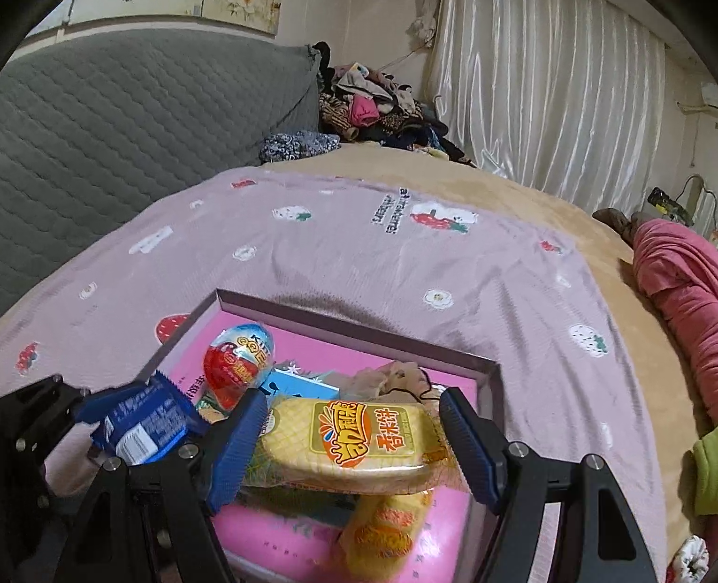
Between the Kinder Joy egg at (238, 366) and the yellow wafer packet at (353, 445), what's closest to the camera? The yellow wafer packet
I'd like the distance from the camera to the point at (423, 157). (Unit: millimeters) 1205 mm
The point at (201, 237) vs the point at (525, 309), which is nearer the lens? The point at (525, 309)
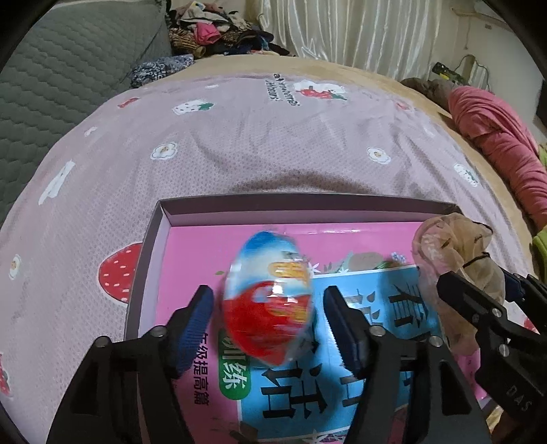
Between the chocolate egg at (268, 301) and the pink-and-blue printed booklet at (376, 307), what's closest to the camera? The chocolate egg
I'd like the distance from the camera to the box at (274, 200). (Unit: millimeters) 161 mm
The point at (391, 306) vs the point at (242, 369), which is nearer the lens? The point at (242, 369)
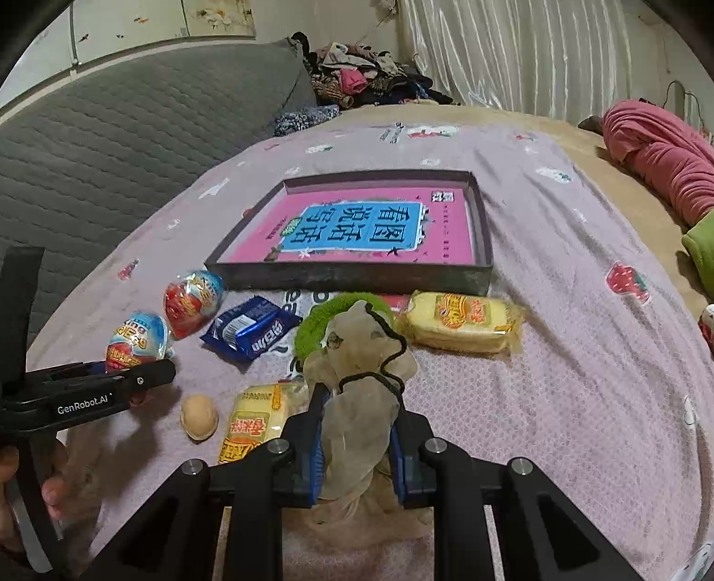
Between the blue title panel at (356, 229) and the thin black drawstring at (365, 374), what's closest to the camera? The thin black drawstring
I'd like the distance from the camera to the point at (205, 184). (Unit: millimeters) 635 mm
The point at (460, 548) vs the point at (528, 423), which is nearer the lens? The point at (460, 548)
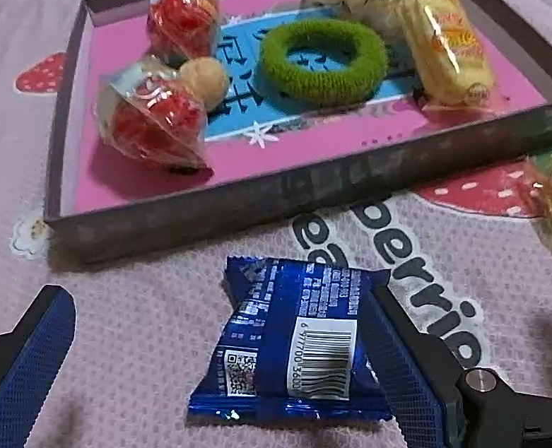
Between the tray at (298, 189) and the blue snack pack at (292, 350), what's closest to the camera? The blue snack pack
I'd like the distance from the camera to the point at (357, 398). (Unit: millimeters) 140 mm
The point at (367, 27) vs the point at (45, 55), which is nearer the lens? The point at (367, 27)
